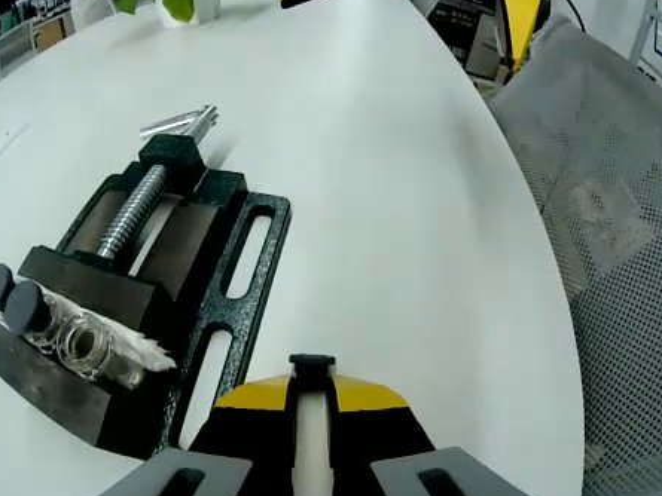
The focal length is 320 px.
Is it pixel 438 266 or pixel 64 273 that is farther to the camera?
pixel 438 266

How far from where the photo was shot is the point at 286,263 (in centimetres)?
16.1

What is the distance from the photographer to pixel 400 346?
0.140 metres

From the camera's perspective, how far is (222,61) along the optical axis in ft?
1.111

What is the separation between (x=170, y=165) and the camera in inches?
5.74

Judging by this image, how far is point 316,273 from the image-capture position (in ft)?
0.524

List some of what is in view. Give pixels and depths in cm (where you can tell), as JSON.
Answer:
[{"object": "small dark rubber stopper", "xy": [313, 367], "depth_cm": 12.3}, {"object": "grey mesh chair", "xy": [630, 256]}]

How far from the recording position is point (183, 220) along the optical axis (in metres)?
0.139

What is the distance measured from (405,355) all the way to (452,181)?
14.1 centimetres

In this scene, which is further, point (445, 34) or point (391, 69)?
point (445, 34)

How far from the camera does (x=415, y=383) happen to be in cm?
12.9

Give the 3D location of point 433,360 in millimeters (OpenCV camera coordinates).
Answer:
(49, 53, 137)

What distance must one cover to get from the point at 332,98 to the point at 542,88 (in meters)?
0.236

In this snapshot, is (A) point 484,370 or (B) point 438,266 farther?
(B) point 438,266

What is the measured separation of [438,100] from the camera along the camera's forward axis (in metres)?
0.313

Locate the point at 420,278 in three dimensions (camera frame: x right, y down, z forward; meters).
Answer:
(0.048, 0.016, 0.164)

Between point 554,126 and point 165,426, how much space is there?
1.223 ft

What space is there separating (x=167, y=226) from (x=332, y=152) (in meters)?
0.134
